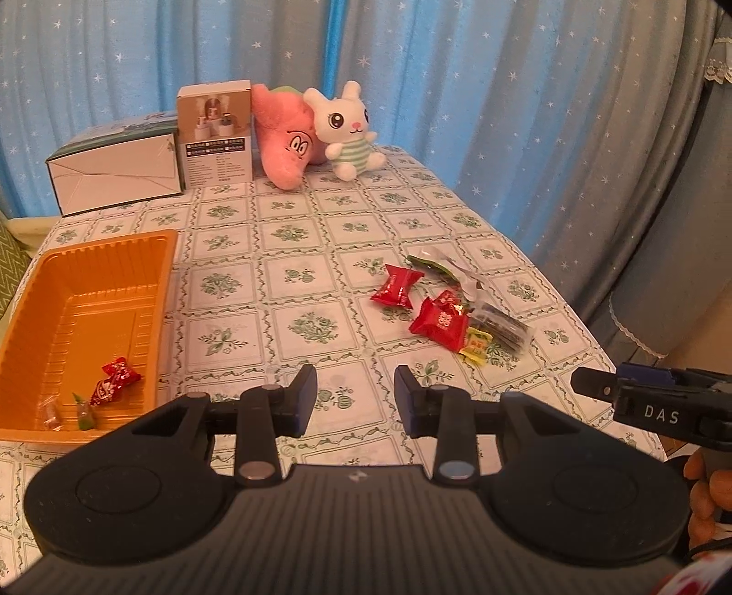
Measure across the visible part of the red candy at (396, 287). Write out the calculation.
Physical size ≈ 4.9 cm
Opposite edges: (390, 305), (403, 268)
Apparent size = √((403 - 390)² + (305 - 268)²) = 39 px
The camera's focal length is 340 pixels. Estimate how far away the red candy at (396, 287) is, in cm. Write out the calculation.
Distance = focal length × physical size / apparent size = 340 × 4.9 / 39 = 42.7 cm
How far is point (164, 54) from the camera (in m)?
0.65
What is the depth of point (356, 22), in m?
0.60
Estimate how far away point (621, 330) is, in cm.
100.5
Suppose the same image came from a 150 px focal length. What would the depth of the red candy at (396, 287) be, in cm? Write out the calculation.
Distance = focal length × physical size / apparent size = 150 × 4.9 / 39 = 18.8 cm
